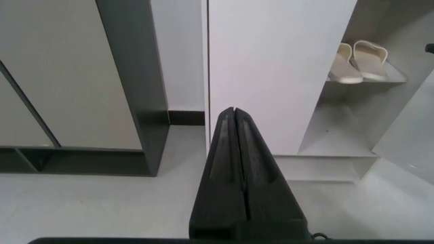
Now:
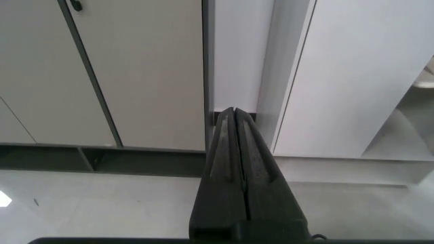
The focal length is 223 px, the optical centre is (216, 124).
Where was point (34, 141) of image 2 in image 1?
out of view
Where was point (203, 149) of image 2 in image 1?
[140, 148]
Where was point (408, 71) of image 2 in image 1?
[320, 66]
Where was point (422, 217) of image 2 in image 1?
[362, 213]
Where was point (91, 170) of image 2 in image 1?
[35, 171]
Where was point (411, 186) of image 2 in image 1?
[357, 182]
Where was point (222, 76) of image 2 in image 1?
[170, 75]
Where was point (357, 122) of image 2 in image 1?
[284, 118]
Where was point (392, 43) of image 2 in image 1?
[296, 38]
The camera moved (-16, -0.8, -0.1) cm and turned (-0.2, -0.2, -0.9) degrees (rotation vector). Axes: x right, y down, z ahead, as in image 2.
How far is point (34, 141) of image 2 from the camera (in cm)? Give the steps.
Match in image 1: out of view, so can't triangulate
Depth by eye ≈ 56.5 cm
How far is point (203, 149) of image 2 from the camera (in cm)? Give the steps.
Match in image 1: (140, 148)
Lens distortion: small
With the camera's turn undone = (140, 148) rotated by (0.2, 0.2, 0.9) degrees = (141, 146)
Shift in x = 141 - 203 = -62 px
Pixels from centre = 141 - 216 = -75 px
Depth = (focal length · move right - pixels from centre · move ahead) / shift = (223 · (-16) - (-75) · (-0.1)) / (-62) = (-3568 - 7.5) / (-62) = -3575.5 / (-62) = 57.7 cm
